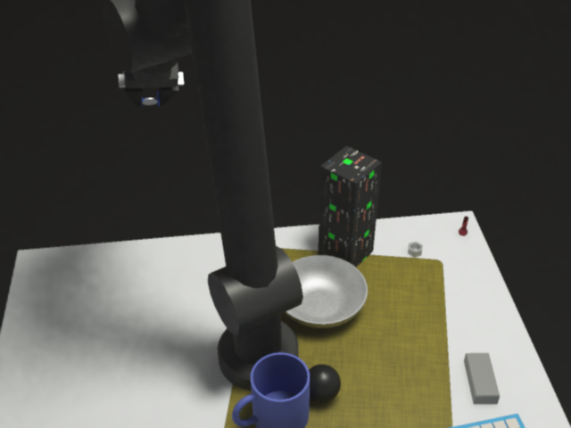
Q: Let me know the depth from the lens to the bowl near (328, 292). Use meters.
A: 1.30
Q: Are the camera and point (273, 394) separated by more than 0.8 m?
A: yep
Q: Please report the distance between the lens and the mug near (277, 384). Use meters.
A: 1.14
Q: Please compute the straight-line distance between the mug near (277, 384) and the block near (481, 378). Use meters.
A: 0.31
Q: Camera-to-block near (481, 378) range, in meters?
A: 1.14
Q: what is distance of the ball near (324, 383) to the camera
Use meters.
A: 1.10
